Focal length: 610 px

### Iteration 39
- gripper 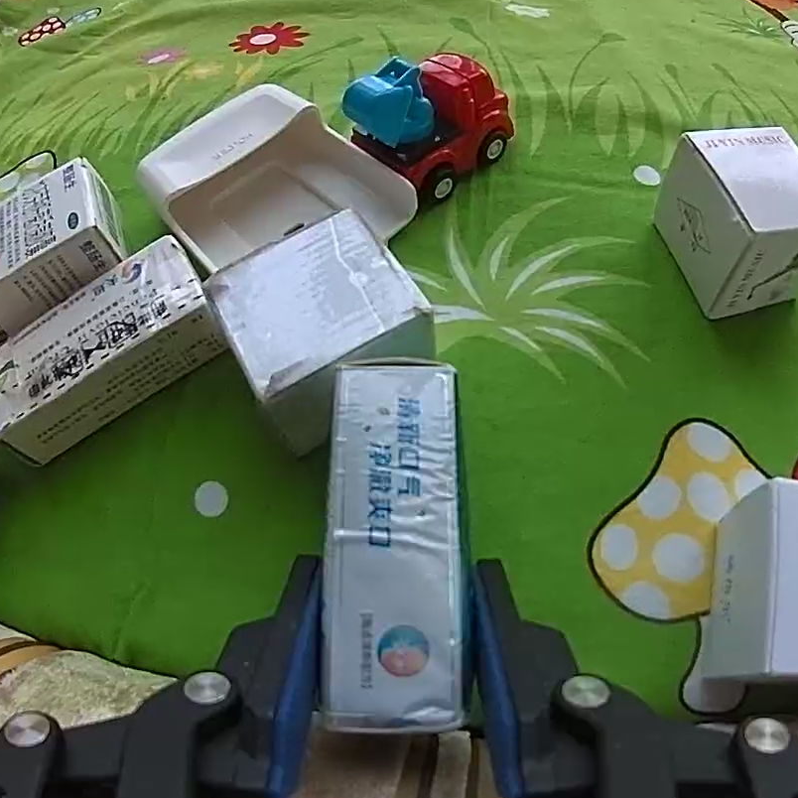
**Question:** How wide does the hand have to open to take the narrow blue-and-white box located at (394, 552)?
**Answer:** Approximately 2.5 cm.

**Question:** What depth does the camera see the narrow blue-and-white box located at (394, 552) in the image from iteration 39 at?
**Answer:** Approximately 10.7 cm.


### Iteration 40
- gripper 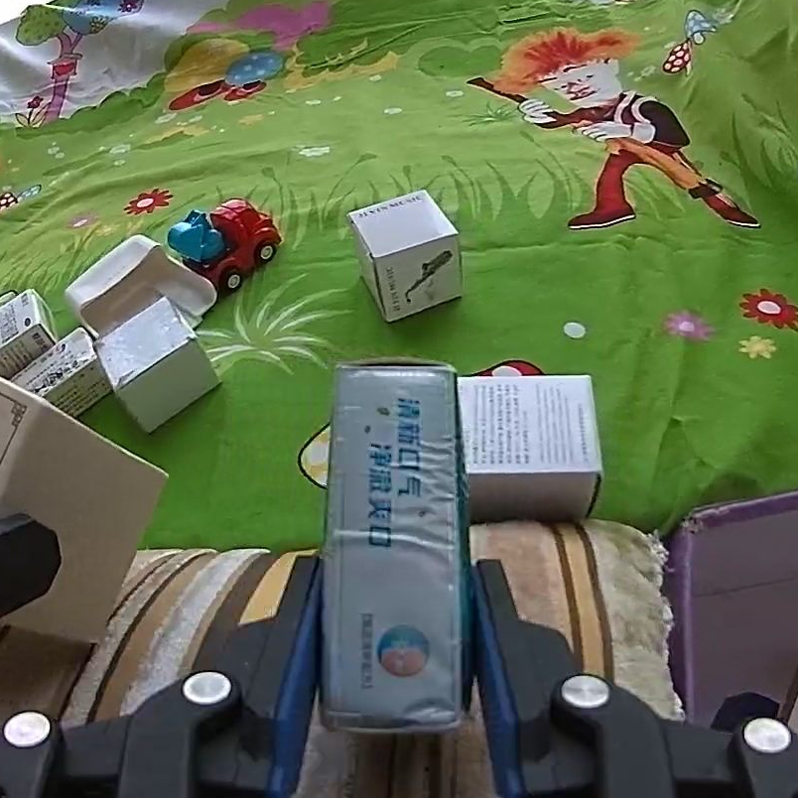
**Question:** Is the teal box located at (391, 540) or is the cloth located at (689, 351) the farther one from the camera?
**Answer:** The cloth.

